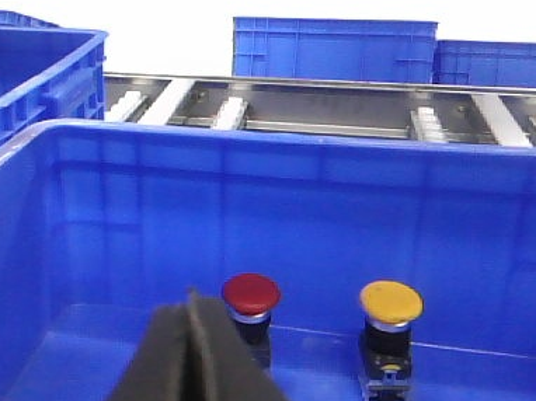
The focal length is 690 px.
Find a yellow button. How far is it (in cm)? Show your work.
Position in the image: (393, 303)
Opposite edges: (361, 302), (423, 302)
Span in pixels = 423 - 361 = 62 px
Physical span ≈ 3.9 cm
Distance from the camera = focal length × physical span / span in pixels = 690 × 3.9 / 62 = 43.4 cm
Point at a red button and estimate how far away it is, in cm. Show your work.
Position in the image: (253, 293)
Opposite edges: (222, 294), (279, 294)
Span in pixels = 279 - 222 = 57 px
Physical span ≈ 3.8 cm
Distance from the camera = focal length × physical span / span in pixels = 690 × 3.8 / 57 = 46.0 cm
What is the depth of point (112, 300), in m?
0.565
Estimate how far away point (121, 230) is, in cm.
53.8
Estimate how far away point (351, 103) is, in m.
1.197
